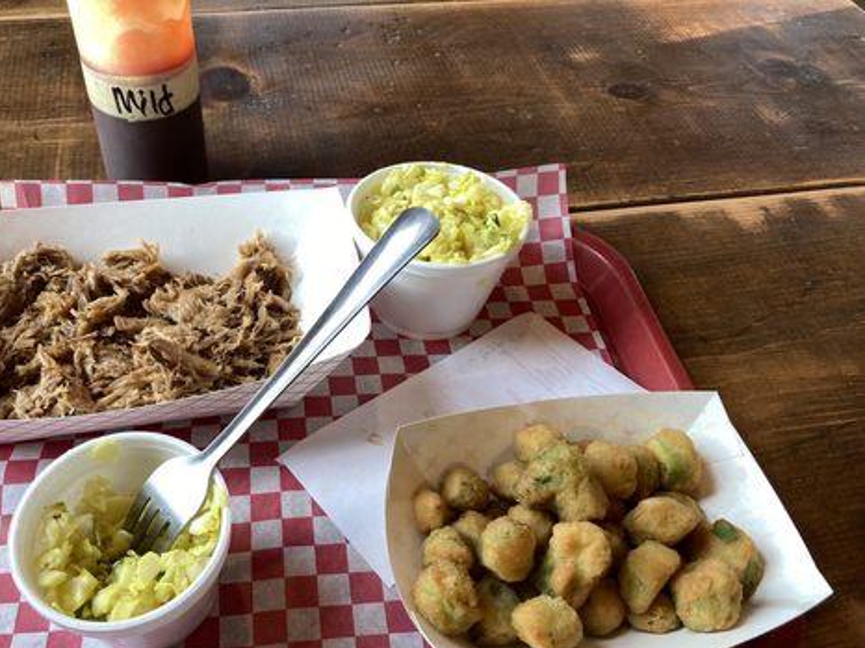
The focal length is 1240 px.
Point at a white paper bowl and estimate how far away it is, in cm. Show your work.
Pixel: (620, 426)
Edge pixels: (390, 485), (810, 556)
Apparent size = √((810 - 390)² + (556 - 485)²) = 426 px
Physical size ≈ 16.3 cm
Depth = focal length · physical size / apparent size = 1240 · 16.3 / 426 = 47.4 cm
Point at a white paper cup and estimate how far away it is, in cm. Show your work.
Pixel: (121, 479)
Edge pixels: (69, 452), (167, 647)
Apparent size = √((167 - 69)² + (647 - 452)²) = 218 px
Physical size ≈ 7.6 cm
Depth = focal length · physical size / apparent size = 1240 · 7.6 / 218 = 43.2 cm
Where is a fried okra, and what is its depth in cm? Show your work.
Pixel: (574, 561)
Edge pixels: (559, 596), (591, 524)
Apparent size = √((591 - 559)² + (596 - 524)²) = 79 px
Physical size ≈ 2.8 cm
Depth = focal length · physical size / apparent size = 1240 · 2.8 / 79 = 43.9 cm
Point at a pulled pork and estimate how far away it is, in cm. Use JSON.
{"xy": [116, 333], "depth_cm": 52.4}
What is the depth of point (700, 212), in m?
0.632
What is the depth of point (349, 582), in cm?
46.4
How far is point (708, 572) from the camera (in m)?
0.435
